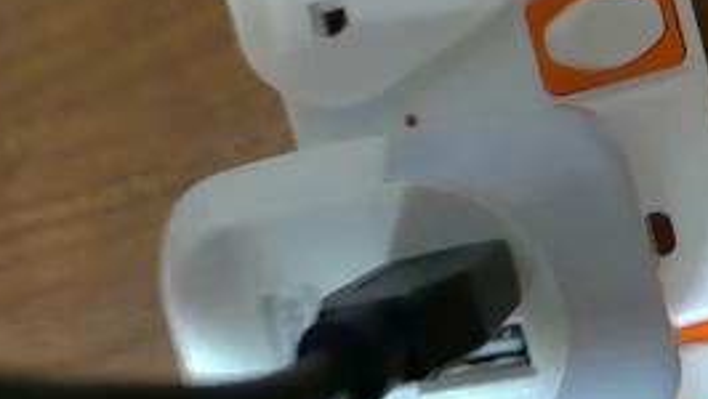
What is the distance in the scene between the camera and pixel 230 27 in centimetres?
17.8

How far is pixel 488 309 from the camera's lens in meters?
0.089

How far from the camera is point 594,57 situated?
0.425 feet

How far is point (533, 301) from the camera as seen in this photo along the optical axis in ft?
0.344

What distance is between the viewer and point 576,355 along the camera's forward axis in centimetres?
10.5

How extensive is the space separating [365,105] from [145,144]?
0.069m

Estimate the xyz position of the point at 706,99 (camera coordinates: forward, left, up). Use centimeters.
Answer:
(12.9, -5.2, 1.5)

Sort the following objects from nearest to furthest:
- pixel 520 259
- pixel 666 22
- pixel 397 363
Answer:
pixel 397 363, pixel 520 259, pixel 666 22

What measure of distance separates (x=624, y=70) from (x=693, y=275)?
0.109ft

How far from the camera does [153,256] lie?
7.54 inches

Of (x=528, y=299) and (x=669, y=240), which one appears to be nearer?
(x=528, y=299)

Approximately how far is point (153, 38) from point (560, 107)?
0.308 ft

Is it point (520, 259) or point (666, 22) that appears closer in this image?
point (520, 259)

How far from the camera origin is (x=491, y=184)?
0.105 metres

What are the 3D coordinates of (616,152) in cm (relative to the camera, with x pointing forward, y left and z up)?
(11.1, -3.4, 0.6)

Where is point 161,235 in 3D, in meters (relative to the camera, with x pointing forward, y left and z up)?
(0.190, 0.043, -0.008)

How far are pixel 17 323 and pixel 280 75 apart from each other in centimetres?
10.7

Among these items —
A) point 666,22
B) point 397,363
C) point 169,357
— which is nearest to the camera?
point 397,363

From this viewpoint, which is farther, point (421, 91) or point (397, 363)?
point (421, 91)

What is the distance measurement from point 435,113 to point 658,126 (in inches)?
1.32

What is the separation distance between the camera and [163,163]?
0.615 ft

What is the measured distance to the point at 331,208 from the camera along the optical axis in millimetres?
113

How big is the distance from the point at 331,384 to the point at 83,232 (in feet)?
0.469
